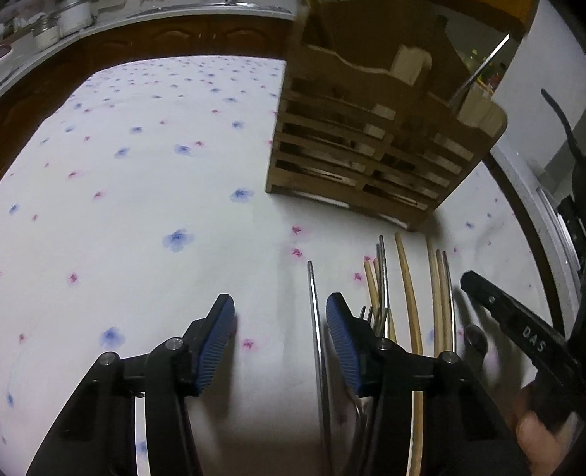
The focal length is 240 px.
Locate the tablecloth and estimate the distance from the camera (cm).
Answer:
(135, 216), 14.6 cm

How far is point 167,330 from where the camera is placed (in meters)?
0.12

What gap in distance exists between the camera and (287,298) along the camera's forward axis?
14.4cm

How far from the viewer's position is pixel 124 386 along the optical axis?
0.189 ft

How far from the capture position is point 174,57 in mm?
317

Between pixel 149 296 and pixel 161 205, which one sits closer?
pixel 149 296

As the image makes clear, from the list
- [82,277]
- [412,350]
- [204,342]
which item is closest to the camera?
[204,342]

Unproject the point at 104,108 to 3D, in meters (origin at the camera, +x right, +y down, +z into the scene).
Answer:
(-0.242, -0.171, 0.204)

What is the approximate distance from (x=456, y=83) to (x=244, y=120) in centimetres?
21.1

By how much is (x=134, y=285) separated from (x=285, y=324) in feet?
0.32

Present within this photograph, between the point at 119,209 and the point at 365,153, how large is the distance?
18.1 cm

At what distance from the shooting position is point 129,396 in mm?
58

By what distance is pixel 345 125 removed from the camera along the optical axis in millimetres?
129

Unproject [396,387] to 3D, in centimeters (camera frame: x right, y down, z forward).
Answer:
(3.3, 4.6, 5.8)

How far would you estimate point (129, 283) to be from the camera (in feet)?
0.40

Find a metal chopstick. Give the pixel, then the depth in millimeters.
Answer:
[316, 332], 137 millimeters

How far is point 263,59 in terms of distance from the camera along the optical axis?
361 mm

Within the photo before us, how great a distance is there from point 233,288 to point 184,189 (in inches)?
3.44

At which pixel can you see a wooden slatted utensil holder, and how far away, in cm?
[372, 139], 13.4 cm

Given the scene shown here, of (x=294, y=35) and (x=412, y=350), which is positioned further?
(x=412, y=350)

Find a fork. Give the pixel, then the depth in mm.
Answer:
[375, 317], 150 mm

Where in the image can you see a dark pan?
(577,170)
